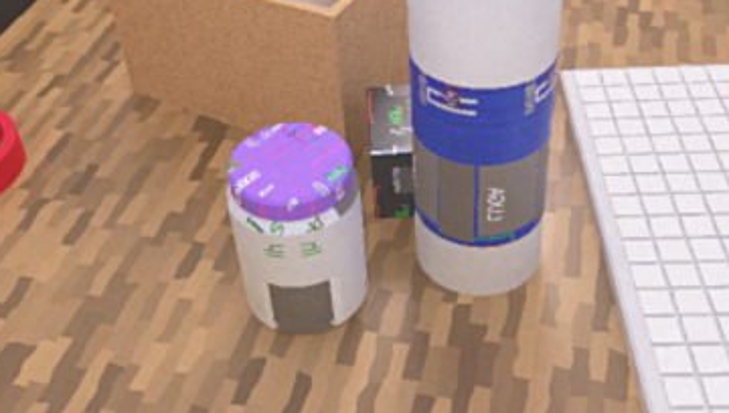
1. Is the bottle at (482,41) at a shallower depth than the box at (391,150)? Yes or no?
Yes.
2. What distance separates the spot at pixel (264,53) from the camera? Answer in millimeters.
Approx. 601 mm.
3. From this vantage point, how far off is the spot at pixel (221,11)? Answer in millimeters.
Approx. 596 mm.
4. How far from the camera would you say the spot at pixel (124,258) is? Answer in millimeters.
Approx. 576 mm.
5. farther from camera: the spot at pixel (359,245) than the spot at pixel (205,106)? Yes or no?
No.
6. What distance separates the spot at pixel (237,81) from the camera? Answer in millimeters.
Approx. 634 mm.
